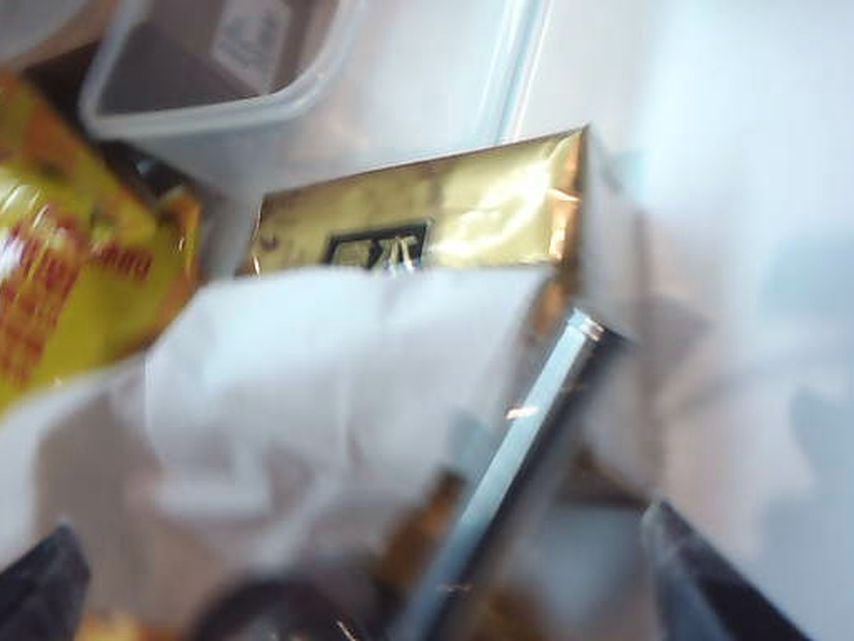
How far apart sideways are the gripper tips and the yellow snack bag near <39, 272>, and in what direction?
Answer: Left: 12.0 cm
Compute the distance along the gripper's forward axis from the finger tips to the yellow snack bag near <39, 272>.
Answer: Approx. 14.4 cm
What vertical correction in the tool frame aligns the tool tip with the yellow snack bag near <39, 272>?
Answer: Down: 4.8 cm
